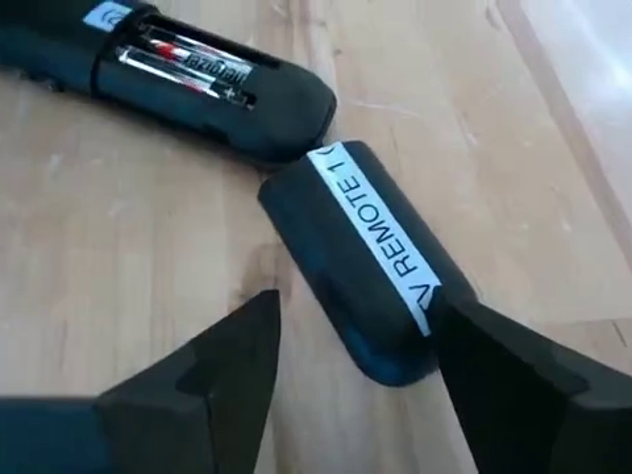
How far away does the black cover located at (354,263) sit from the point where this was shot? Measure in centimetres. ~10.7 cm
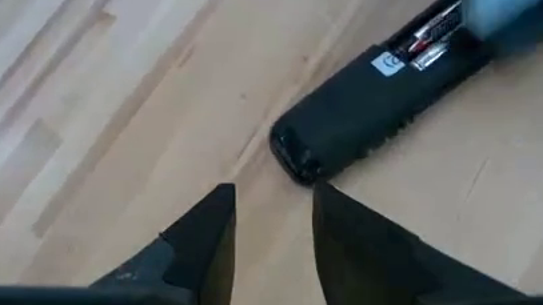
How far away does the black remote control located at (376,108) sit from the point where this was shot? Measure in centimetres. ~19.7 cm
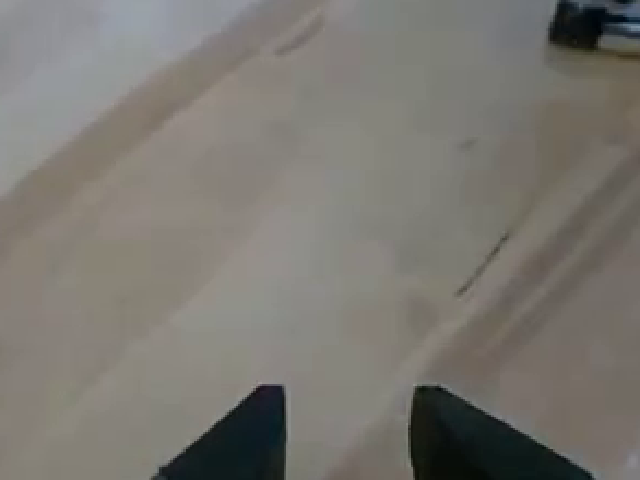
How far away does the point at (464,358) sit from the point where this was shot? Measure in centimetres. ~14.0 cm
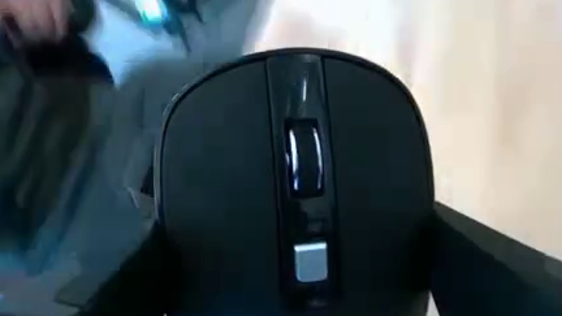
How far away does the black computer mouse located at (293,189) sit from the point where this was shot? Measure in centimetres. ~8.7 cm
